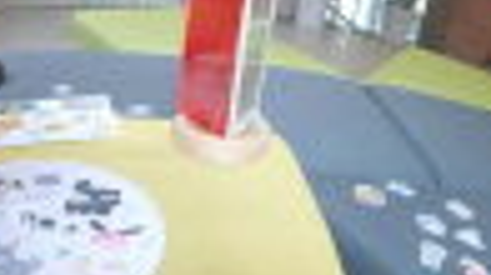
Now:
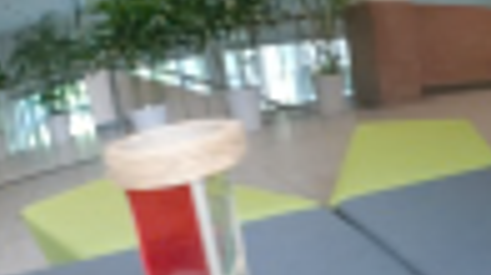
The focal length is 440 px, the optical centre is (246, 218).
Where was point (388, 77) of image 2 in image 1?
[457, 33]
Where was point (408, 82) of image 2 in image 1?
[474, 46]
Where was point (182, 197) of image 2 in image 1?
out of view
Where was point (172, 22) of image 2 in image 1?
out of view
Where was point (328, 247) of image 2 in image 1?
[345, 104]
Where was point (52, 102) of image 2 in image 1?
out of view
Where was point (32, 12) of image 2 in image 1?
out of view
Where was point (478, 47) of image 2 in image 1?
out of view
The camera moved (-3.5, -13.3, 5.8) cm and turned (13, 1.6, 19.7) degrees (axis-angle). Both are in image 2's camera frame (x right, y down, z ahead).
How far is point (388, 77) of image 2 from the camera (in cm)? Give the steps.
Match in image 1: (457, 33)
Lens distortion: too large to triangulate
Depth: about 460.9 cm
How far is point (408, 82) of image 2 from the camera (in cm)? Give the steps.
Match in image 1: (474, 46)
Lens distortion: too large to triangulate
Depth: about 470.4 cm
